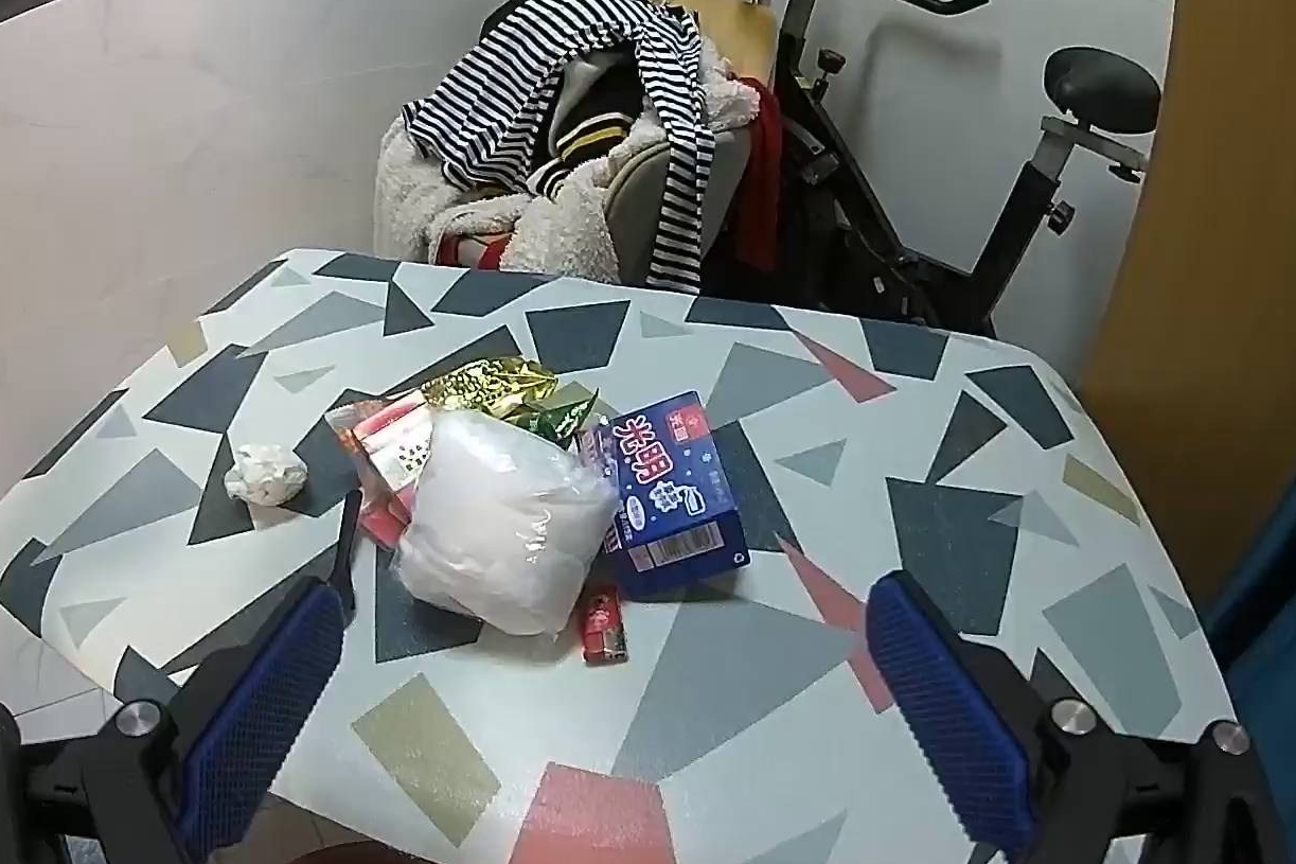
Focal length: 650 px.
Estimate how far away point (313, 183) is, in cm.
114.6
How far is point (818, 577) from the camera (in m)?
0.383
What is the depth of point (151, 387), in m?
0.544
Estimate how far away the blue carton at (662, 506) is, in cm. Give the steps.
Actual size: about 11.1 cm
Opposite edges: (631, 412), (689, 587)
Size in pixels = sqrt((689 - 631)^2 + (587 - 412)^2) = 184 px
Distance from the camera = focal length * actual size / size in pixels = 650 * 11.1 / 184 = 39.2 cm
